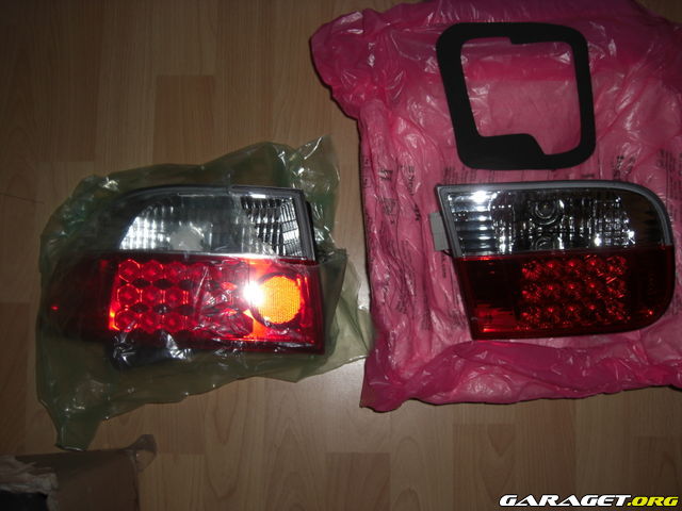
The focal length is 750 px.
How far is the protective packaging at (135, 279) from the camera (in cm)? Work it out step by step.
Opposite edges: (37, 347), (357, 279)
Actual span ≈ 33.0 cm
Span in the image = √((357 − 37)² + (347 − 279)²) = 327 px
Depth = focal length × actual span / span in the image = 750 × 33.0 / 327 = 75.7 cm
